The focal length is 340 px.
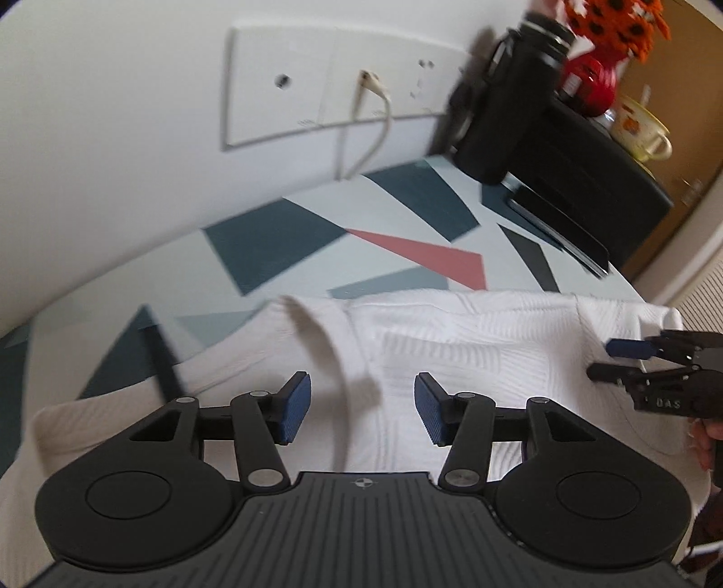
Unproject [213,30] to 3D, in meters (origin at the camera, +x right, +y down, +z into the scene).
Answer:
(-0.088, -0.158, 0.136)

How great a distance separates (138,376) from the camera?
160mm

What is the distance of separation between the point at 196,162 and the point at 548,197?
0.461 metres

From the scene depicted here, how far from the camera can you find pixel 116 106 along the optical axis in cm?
12.8

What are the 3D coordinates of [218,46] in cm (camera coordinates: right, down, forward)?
(-8.8, -15.3, 14.7)

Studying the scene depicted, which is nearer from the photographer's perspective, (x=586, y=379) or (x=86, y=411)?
(x=86, y=411)

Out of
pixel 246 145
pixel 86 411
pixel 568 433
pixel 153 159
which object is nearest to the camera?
pixel 568 433

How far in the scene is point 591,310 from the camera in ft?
0.934

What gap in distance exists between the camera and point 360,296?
236 millimetres

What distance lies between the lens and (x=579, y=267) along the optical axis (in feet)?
1.148

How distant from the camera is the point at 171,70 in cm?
13.8

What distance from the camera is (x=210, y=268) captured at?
0.720 feet

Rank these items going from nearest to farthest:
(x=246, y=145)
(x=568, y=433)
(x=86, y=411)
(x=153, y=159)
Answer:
(x=568, y=433) < (x=86, y=411) < (x=153, y=159) < (x=246, y=145)

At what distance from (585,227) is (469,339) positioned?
1.122 feet

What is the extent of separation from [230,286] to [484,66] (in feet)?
1.313

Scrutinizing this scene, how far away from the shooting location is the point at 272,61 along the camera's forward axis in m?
0.180

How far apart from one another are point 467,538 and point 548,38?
16.71 inches

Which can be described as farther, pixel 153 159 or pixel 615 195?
pixel 615 195

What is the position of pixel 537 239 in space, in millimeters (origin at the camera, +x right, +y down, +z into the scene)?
(203, -70, 356)

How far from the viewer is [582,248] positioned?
36.0 centimetres

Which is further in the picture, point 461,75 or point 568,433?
point 461,75

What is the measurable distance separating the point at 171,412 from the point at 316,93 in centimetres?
24.1

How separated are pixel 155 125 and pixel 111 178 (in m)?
0.043
